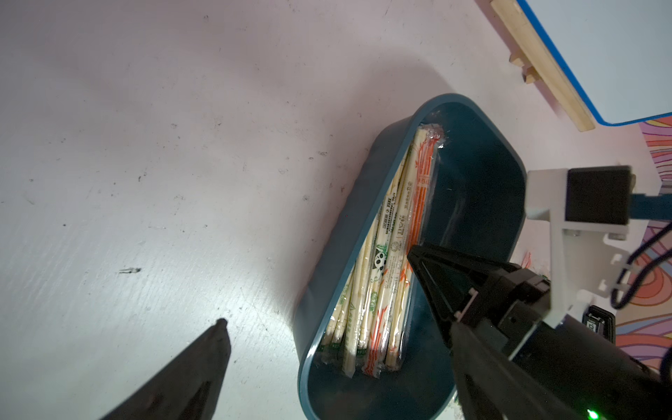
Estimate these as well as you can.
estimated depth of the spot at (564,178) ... 0.15 m
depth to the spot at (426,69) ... 0.23 m
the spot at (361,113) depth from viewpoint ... 0.20 m
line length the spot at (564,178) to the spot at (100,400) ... 0.33 m
